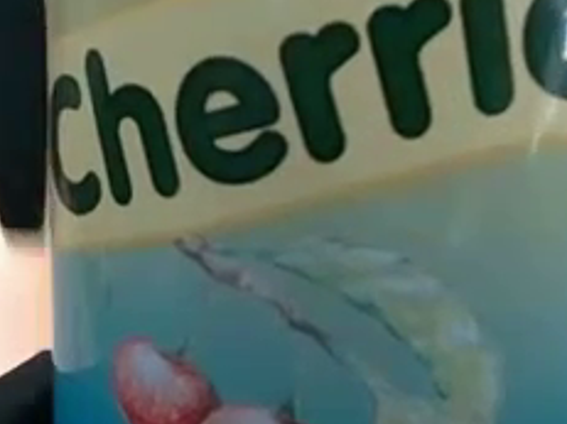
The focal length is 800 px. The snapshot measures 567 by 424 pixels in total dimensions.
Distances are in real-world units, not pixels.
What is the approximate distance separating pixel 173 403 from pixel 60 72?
0.102 ft

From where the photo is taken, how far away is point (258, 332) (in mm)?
64

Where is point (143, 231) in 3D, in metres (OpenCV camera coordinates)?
(-0.012, 0.002, 0.066)

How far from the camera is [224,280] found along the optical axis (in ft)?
0.209

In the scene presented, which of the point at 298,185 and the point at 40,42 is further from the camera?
the point at 40,42

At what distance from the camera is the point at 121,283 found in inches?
2.70

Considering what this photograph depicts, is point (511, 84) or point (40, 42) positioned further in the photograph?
point (40, 42)

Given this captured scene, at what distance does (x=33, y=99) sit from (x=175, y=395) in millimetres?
36

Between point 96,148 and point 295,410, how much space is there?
2.8cm

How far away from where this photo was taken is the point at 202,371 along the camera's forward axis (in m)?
0.066

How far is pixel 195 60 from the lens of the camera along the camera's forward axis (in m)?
0.060

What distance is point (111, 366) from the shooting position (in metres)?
0.071

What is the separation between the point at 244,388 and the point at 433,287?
1.7cm

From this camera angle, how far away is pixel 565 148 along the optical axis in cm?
6.1

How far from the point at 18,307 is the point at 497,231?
1.146ft

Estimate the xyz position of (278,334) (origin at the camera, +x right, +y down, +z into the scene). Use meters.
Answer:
(0.000, 0.010, 0.064)

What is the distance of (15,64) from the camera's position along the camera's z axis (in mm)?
81

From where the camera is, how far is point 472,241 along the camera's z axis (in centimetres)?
6.2

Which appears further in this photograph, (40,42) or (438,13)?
(40,42)

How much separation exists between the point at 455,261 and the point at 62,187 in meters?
0.036

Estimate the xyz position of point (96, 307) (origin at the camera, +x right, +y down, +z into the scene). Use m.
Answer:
(-0.017, 0.009, 0.071)
